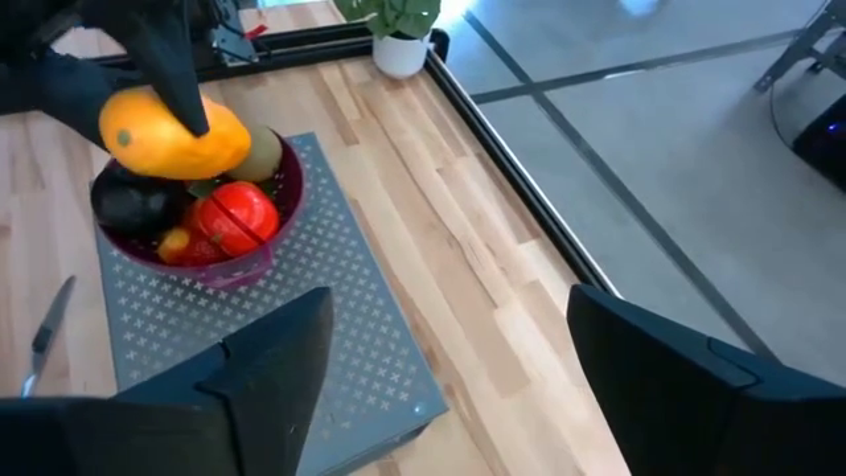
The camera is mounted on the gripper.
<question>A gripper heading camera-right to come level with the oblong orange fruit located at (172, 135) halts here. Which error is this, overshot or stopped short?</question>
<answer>Overshot.</answer>
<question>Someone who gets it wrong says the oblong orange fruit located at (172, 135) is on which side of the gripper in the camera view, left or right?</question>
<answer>Right.</answer>
